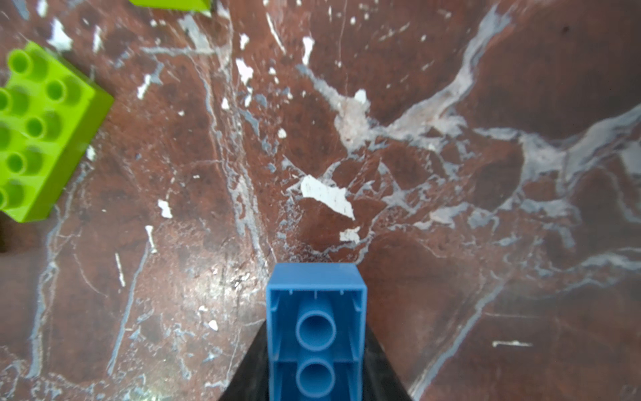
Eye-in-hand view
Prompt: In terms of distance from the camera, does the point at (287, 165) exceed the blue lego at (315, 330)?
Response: yes

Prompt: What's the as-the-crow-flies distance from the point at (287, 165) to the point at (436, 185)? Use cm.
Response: 6.6 centimetres

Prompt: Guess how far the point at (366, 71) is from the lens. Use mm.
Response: 95 millimetres

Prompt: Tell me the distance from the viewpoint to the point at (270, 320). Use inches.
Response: 2.9 inches

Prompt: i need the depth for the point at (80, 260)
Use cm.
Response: 10.7 centimetres

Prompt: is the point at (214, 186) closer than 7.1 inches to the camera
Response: yes

